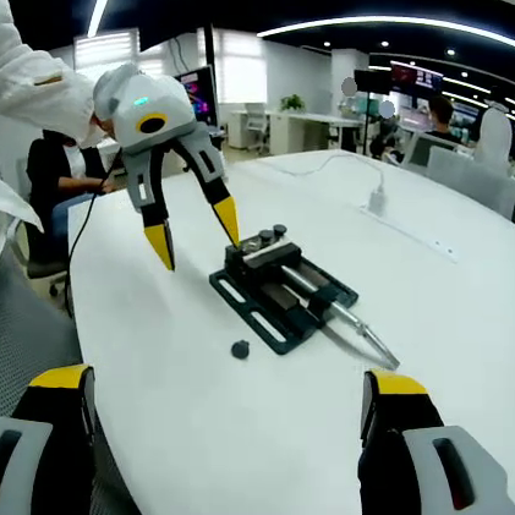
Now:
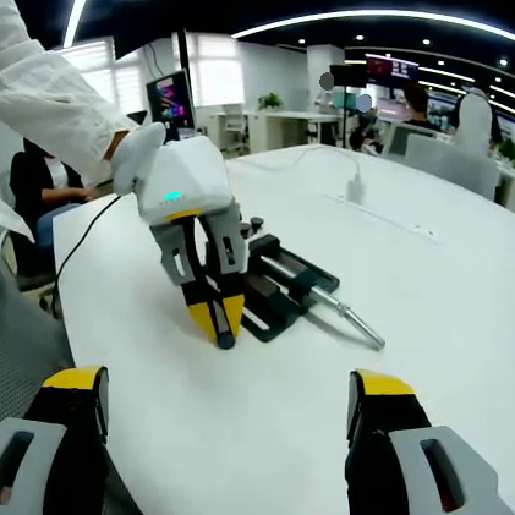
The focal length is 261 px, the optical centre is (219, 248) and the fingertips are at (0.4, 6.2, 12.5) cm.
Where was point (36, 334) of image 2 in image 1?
[43, 325]
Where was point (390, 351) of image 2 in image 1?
[404, 372]
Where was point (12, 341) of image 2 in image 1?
[18, 333]
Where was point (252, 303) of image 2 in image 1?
[270, 314]
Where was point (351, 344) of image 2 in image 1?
[368, 363]
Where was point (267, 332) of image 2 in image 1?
[283, 344]
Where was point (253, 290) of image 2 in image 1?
[273, 301]
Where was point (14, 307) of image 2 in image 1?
[20, 298]
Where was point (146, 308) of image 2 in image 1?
[159, 305]
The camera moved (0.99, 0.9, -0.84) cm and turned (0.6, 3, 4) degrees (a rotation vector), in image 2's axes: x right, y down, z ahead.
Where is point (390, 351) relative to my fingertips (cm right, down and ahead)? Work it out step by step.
In image 1: (404, 372)
Lens distortion: too large to triangulate
Depth ~ 21.5 cm
Right of the camera ~ 17.9 cm
Down from the camera ~ 10.8 cm
Offset = (right, down, depth) - fingertips = (17.9, 10.8, 21.5) - (0.4, 6.2, 12.5) = (17.5, 4.6, 9.0) cm
Between the fingers? no
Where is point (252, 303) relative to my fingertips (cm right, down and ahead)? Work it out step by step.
In image 1: (270, 314)
Lens distortion: small
With the camera's turn undone = (270, 314) rotated by (-0.6, -3, -4) degrees = (261, 313)
Parallax in y = 313 - 303 = 10 px
Pixels from centre = 313 - 248 = 65 px
Depth = (focal length * move down - pixels from centre * move ahead) / parallax = (261 * 0.9 - 65 * (-0.84)) / 10 = (234.9 - (-54.6)) / 10 = 289.5 / 10 = 28.9 cm
Right of the camera ~ 3.7 cm
Down from the camera ~ 6.3 cm
Offset = (right, down, depth) - fingertips = (3.7, 6.3, 28.9) - (0.4, 6.2, 12.5) = (3.3, 0.1, 16.4) cm
Between the fingers? no
